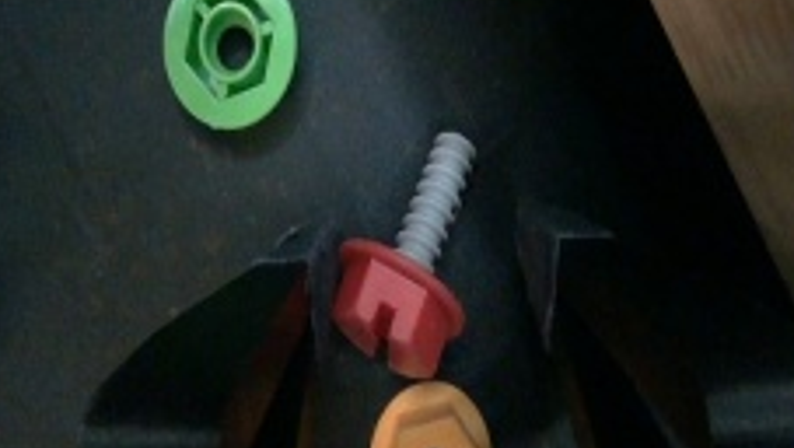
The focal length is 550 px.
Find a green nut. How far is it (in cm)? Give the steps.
Location: (229, 43)
Edge pixels: (166, 43), (295, 43)
Span in pixels = 295 - 166 = 129 px
Actual span ~ 3.1 cm
Distance from the camera = focal length * actual span / span in pixels = 550 * 3.1 / 129 = 13.2 cm
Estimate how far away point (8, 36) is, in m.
0.139
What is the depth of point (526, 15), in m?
0.147
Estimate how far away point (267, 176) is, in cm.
14.0
